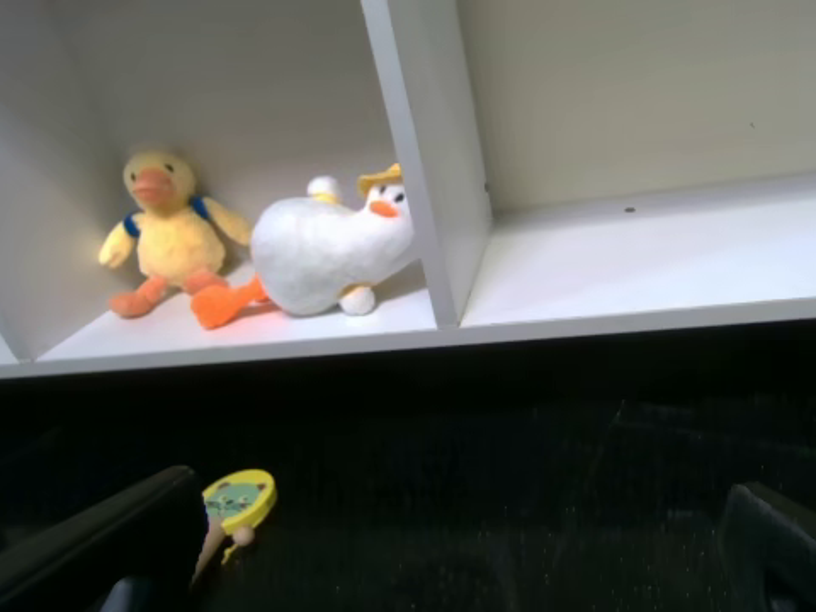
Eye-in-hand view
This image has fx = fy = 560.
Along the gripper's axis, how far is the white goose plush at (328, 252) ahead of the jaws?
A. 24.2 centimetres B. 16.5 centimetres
A.
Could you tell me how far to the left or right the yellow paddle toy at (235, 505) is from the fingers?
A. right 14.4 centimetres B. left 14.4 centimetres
B.
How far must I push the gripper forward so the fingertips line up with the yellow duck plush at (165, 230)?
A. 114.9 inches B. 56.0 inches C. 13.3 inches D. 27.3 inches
C.
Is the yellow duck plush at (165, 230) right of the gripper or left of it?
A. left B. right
A.
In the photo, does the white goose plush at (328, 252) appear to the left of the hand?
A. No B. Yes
B.
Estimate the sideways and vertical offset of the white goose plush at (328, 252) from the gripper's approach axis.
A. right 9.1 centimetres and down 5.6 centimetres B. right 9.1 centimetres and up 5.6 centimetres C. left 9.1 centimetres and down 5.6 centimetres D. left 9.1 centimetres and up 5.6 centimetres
C.
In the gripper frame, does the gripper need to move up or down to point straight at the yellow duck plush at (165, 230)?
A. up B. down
B.
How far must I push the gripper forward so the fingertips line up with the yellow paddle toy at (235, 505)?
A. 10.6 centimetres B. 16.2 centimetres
B.
